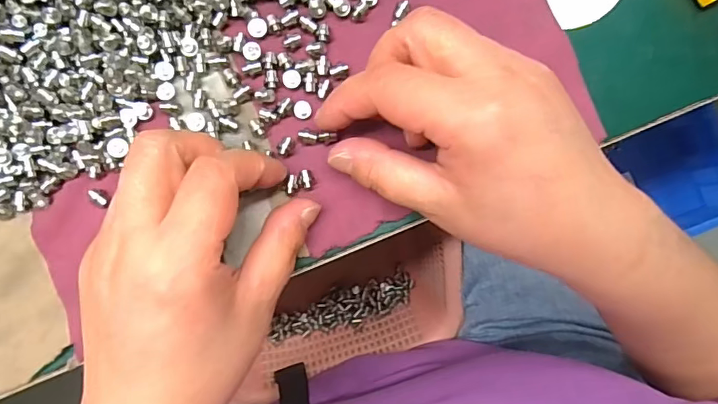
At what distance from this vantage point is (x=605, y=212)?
190 millimetres

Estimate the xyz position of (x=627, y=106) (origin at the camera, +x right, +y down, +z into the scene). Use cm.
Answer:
(13.0, -4.6, 24.3)

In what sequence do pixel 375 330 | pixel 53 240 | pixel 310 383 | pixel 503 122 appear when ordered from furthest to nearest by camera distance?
pixel 375 330 → pixel 310 383 → pixel 53 240 → pixel 503 122

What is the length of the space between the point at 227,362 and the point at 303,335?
0.28 metres

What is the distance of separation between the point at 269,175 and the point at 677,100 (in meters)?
0.20

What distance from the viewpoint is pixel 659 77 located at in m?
0.25

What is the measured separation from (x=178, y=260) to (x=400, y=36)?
0.384ft

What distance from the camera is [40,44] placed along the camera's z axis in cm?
21.9

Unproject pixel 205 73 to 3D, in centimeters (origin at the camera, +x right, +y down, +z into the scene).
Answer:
(-7.1, -5.9, 23.2)

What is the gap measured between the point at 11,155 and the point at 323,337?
307mm

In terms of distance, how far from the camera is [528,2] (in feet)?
0.79

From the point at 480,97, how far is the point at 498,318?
25.9cm

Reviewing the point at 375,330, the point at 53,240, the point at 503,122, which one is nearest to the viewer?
the point at 503,122

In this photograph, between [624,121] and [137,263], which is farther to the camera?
[624,121]

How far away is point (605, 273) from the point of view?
0.641ft

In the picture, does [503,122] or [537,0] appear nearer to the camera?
[503,122]

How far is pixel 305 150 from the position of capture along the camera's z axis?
23.4cm

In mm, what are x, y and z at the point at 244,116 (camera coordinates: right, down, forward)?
(-53, -40, 232)

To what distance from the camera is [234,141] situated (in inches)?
9.15

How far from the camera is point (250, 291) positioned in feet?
0.66

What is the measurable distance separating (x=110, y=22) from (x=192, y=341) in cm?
14.1

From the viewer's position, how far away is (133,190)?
0.18m

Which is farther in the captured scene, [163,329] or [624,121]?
[624,121]
